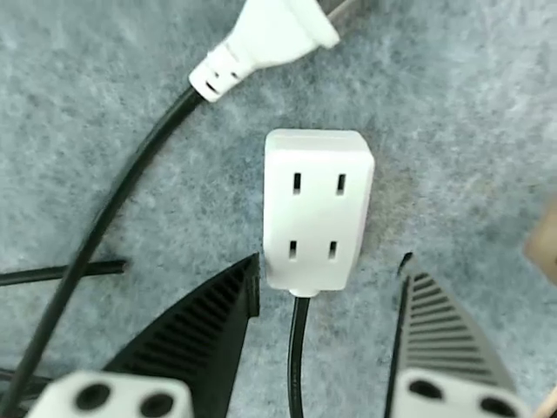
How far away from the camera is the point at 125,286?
14.6cm

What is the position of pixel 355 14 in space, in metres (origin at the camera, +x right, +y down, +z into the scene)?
(0.020, -0.050, 0.101)

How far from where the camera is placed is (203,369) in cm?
8.4

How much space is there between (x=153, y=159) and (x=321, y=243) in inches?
2.25

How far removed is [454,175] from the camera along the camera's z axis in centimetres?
12.3

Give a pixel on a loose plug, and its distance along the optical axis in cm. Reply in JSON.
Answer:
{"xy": [274, 36], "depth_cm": 9.5}

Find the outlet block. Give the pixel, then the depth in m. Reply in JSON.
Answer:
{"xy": [318, 200], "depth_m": 0.108}

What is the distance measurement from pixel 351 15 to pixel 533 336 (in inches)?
5.70

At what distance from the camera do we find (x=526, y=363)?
6.64 inches

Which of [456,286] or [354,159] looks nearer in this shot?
[354,159]

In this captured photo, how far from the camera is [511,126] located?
115 mm

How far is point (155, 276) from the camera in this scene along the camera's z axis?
14.4cm

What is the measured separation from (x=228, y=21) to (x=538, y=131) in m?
0.094

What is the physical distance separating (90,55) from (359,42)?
71 millimetres

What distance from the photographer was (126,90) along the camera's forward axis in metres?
0.110

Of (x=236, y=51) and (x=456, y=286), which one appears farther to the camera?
(x=456, y=286)

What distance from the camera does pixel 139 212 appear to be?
0.130 meters

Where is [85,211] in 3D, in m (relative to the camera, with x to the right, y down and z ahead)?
(-0.063, 0.000, 0.130)
